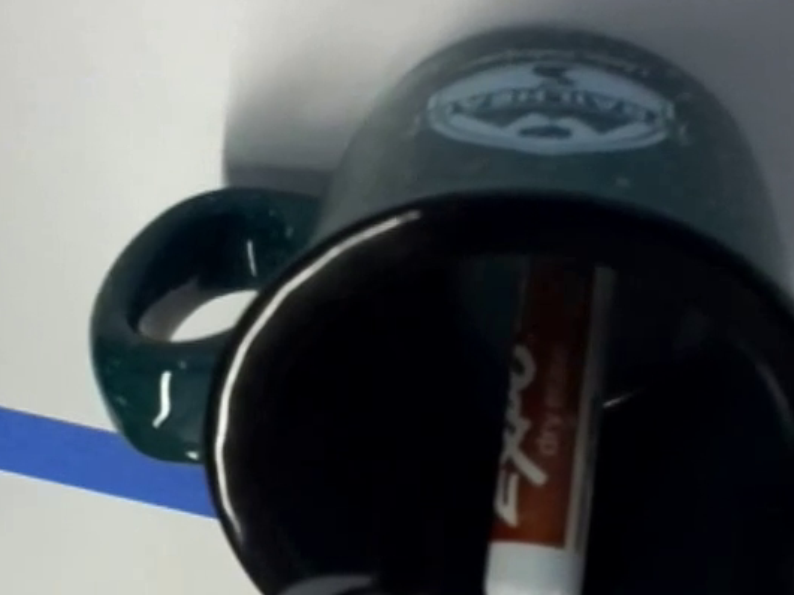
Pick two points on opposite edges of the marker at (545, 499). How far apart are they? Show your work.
Actual size ≈ 1.6 cm
Edge pixels: (495, 495), (590, 504)
Apparent size = √((590 − 495)² + (504 − 495)²) = 95 px
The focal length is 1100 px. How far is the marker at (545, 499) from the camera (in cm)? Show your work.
Distance = focal length × actual size ÷ apparent size = 1100 × 1.6 ÷ 95 = 18.5 cm
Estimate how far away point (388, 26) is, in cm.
22.3
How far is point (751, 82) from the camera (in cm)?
21.9
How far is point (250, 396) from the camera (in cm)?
16.3
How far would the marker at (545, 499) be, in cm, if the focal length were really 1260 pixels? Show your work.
Distance = focal length × actual size ÷ apparent size = 1260 × 1.6 ÷ 95 = 21.2 cm
